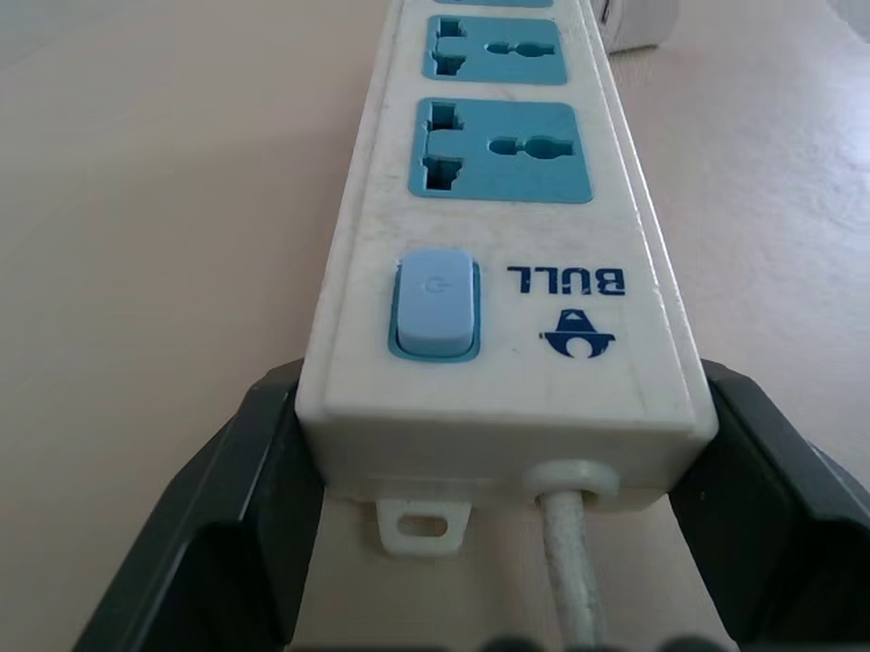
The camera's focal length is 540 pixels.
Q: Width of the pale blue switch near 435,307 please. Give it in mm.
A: 11 mm.
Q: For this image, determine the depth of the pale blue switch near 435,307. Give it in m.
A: 0.077 m.
